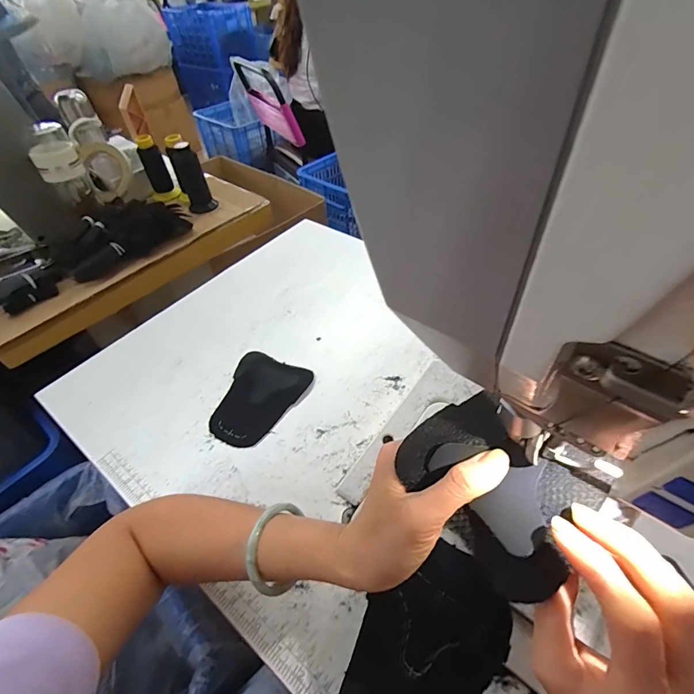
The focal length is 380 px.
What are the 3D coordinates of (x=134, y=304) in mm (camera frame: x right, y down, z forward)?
(-378, -76, 684)

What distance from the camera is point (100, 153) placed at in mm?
752

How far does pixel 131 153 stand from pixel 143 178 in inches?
1.78

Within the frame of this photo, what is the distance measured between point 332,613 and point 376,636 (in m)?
0.059

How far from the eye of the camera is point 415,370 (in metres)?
0.505

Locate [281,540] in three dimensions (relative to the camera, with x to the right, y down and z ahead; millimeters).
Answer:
(-45, 134, 267)

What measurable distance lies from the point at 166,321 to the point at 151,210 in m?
0.238

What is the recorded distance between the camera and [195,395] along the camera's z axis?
0.490 meters

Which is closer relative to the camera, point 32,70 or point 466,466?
point 466,466

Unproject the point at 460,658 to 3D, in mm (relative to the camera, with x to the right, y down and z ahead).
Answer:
(82, 225, 277)

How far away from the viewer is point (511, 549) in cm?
19.6

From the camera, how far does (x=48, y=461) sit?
64.3 centimetres

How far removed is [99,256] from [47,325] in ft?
0.443

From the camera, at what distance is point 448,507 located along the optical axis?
0.207 metres

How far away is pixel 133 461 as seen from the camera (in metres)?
0.436

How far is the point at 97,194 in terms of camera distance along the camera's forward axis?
0.670 meters

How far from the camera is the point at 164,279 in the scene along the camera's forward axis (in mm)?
704

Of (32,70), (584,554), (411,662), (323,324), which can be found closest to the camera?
(584,554)

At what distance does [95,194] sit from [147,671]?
74.4 centimetres

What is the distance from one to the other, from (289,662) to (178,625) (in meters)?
0.241

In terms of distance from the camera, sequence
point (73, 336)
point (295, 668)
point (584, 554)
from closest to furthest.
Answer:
point (584, 554), point (295, 668), point (73, 336)

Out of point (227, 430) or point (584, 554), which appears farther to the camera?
point (227, 430)
